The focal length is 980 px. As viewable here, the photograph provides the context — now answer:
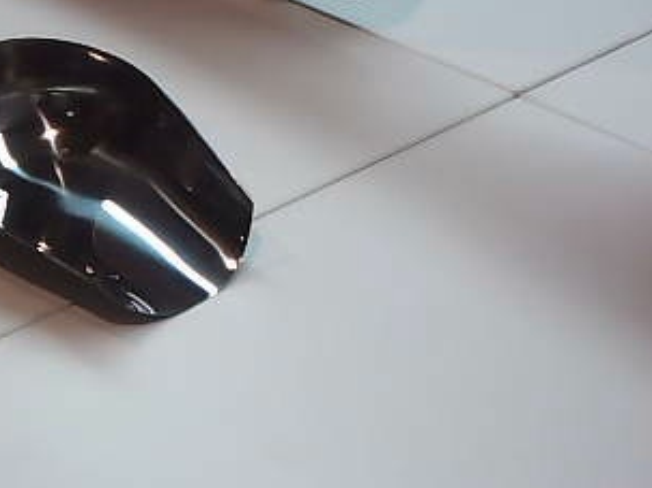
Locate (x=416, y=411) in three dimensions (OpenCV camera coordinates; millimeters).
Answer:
(32, 61, 358)

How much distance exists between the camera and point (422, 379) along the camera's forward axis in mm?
373

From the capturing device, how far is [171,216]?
0.42 meters

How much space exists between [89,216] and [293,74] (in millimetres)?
209

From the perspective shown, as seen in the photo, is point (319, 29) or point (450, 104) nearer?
point (450, 104)

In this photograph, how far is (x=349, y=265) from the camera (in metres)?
0.43

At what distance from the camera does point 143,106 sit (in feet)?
1.49

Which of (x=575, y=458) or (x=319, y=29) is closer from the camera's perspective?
(x=575, y=458)

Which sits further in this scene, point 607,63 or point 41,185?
point 607,63

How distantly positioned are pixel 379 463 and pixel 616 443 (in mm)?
83

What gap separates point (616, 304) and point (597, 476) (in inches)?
3.86

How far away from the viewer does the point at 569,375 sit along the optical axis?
380mm

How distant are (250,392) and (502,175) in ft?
0.65

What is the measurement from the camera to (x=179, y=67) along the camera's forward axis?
586mm

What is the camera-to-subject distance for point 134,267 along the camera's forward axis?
0.40 meters

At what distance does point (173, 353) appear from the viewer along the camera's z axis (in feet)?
1.24

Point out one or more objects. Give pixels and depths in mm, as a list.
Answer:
- metal scoop [74,177]: 435 mm

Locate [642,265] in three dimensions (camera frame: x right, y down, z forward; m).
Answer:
(0.133, 0.010, 0.440)
